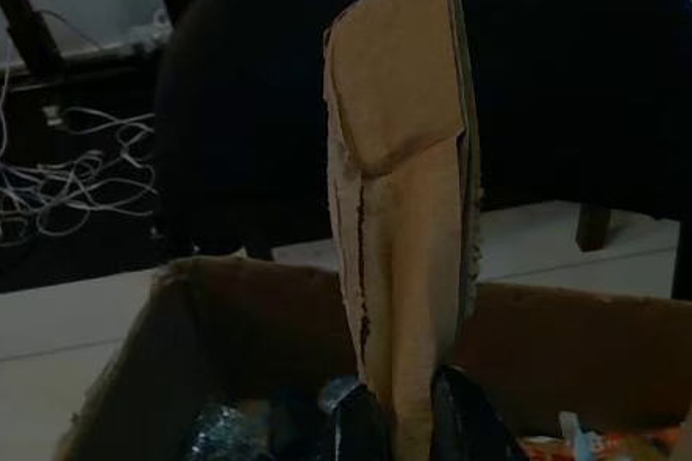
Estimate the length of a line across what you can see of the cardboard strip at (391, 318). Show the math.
Physical size ≈ 2.3 cm
Opposite edges: (348, 320), (470, 315)
Apparent size = √((470 − 348)² + (320 − 315)²) = 122 px
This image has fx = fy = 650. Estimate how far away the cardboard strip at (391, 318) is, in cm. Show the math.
Distance from the camera = focal length × physical size ÷ apparent size = 650 × 2.3 ÷ 122 = 12.3 cm
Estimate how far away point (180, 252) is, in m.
0.568
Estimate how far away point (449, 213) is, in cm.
11.4
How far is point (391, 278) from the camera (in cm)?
11.6
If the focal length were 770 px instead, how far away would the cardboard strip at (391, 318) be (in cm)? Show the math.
Distance from the camera = focal length × physical size ÷ apparent size = 770 × 2.3 ÷ 122 = 14.5 cm
